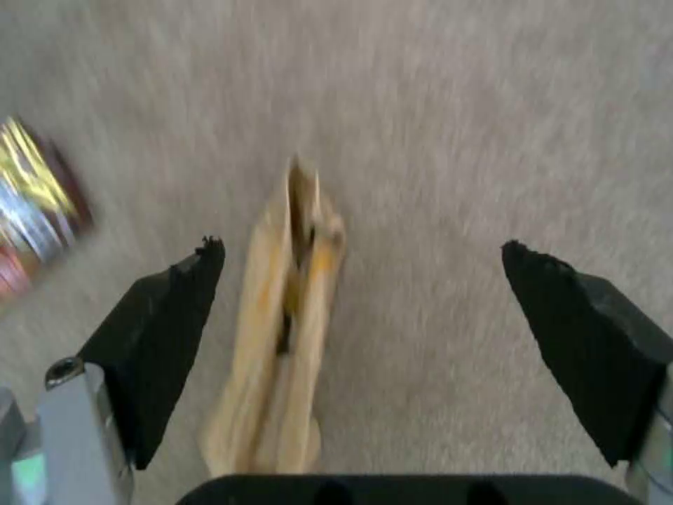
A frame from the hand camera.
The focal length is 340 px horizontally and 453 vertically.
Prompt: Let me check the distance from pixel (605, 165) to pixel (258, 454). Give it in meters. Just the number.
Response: 0.381

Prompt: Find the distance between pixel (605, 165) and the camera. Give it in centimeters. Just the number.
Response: 34.0

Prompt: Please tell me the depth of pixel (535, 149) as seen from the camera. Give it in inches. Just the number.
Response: 13.1

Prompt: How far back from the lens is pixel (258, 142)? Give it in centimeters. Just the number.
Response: 29.8

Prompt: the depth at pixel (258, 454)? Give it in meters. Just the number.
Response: 0.224

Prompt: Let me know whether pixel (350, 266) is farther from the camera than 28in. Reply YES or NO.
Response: NO

